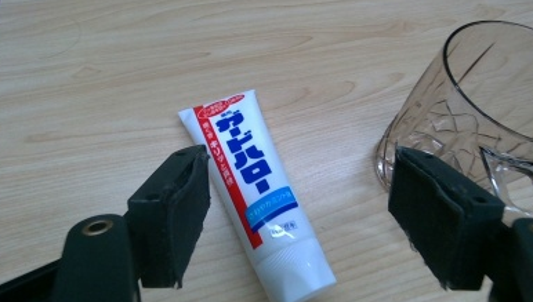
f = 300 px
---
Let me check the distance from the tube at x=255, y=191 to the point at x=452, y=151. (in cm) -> 10.3 centimeters
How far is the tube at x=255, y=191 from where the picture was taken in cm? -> 17.2 centimeters
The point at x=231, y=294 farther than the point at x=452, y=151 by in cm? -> 3.3 centimeters
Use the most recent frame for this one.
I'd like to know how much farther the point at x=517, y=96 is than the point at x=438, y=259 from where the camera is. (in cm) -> 10.3 centimeters
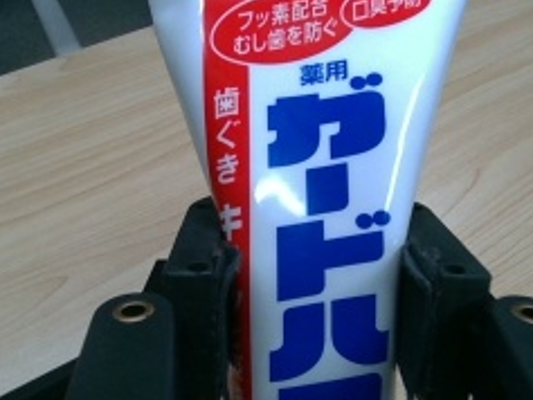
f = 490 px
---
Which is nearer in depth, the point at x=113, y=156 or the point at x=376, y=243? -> the point at x=376, y=243
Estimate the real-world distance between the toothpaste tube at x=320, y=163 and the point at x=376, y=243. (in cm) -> 1.7 centimeters
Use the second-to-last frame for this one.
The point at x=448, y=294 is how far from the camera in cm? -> 18.3 centimeters
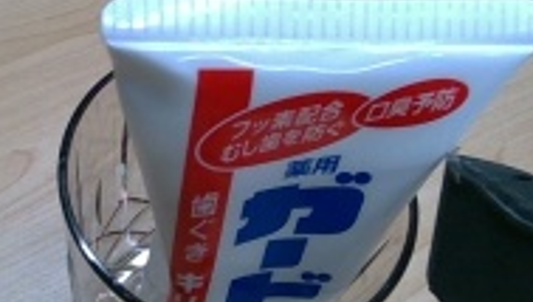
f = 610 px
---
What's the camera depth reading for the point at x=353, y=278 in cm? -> 11.6 centimeters
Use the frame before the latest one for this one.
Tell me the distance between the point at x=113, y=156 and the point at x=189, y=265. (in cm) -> 24.6 centimeters
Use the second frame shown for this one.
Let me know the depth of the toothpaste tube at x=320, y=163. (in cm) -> 8.1 centimeters
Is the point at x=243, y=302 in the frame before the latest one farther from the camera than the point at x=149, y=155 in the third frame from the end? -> nope
